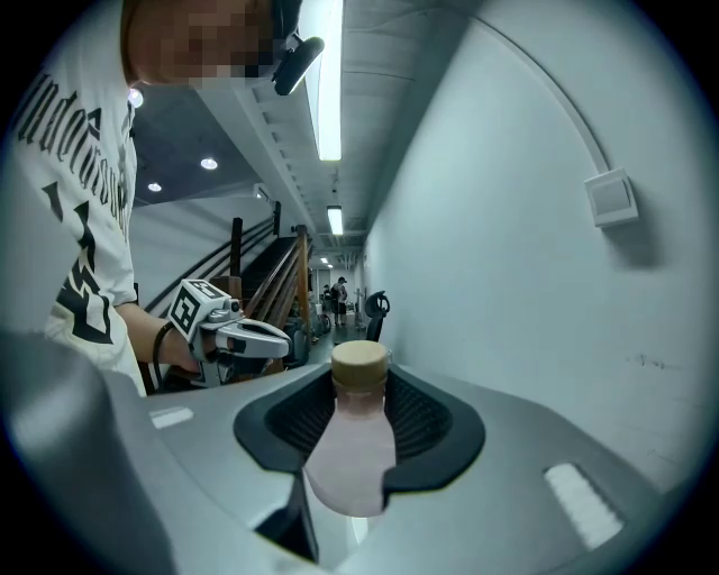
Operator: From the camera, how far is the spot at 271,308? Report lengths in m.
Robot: about 1.791 m
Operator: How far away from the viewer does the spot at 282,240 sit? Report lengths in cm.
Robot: about 462.5 cm
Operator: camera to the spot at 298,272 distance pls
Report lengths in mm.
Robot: about 2887 mm
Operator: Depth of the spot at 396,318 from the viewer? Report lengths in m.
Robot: about 1.625 m
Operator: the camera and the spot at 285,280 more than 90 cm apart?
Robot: yes
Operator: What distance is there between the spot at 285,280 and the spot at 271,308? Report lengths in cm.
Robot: about 56.4 cm
